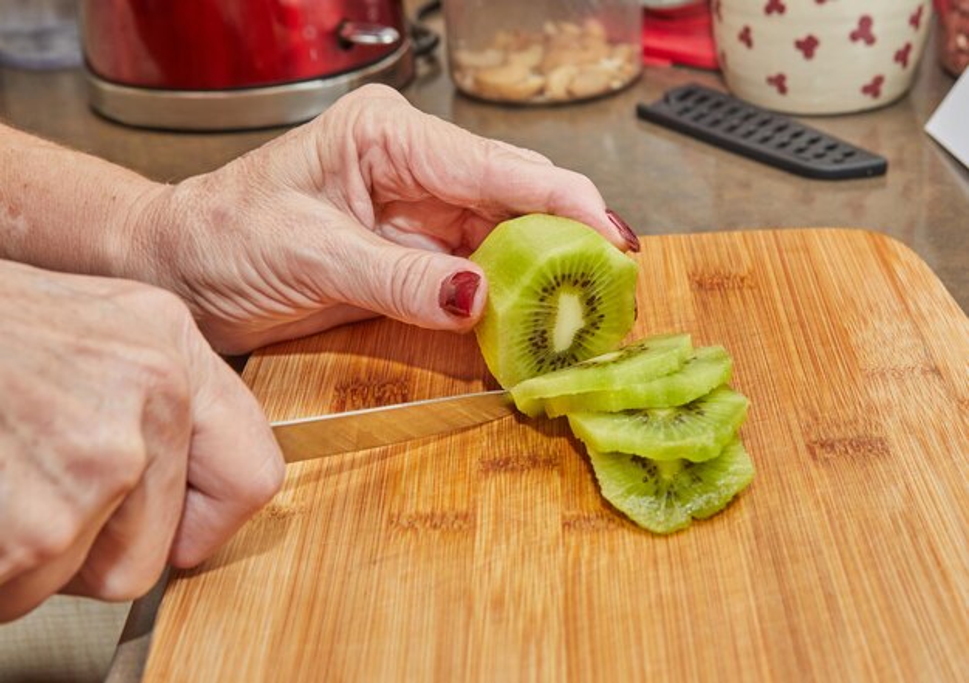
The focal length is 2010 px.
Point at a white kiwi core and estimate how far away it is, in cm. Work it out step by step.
Location: (567, 321)
Edge pixels: (561, 352), (573, 293)
Apparent size = √((573 - 561)² + (352 - 293)²) = 60 px
True size ≈ 1.9 cm
Depth = focal length × true size / apparent size = 2010 × 1.9 / 60 = 63.6 cm
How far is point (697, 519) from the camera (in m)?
0.57
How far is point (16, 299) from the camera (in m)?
0.51
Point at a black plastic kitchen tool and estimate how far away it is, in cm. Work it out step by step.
Location: (760, 133)
Edge pixels: (640, 106), (884, 171)
Apparent size = √((884 - 640)² + (171 - 106)²) = 253 px
True size ≈ 10.3 cm
Depth = focal length × true size / apparent size = 2010 × 10.3 / 253 = 81.8 cm
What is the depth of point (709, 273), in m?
0.68
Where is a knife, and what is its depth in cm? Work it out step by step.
Location: (386, 425)
Edge pixels: (277, 440), (513, 403)
Apparent size = √((513 - 277)² + (440 - 403)²) = 239 px
True size ≈ 7.1 cm
Depth = focal length × true size / apparent size = 2010 × 7.1 / 239 = 59.7 cm
